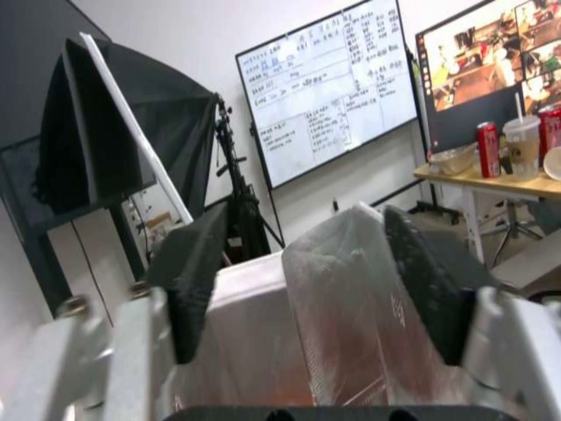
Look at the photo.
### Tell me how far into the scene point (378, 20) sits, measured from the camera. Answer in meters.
It's about 2.48 m away.

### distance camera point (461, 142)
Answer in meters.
Roughly 1.12 m from the viewpoint.

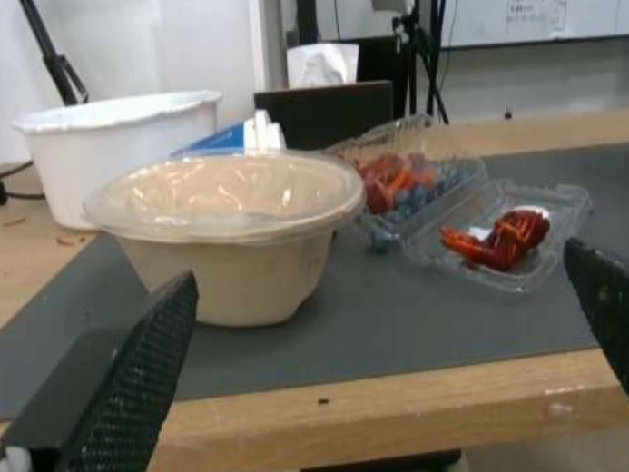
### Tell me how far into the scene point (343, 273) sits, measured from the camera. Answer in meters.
It's about 0.36 m away.

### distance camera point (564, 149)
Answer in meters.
Roughly 0.63 m from the viewpoint.

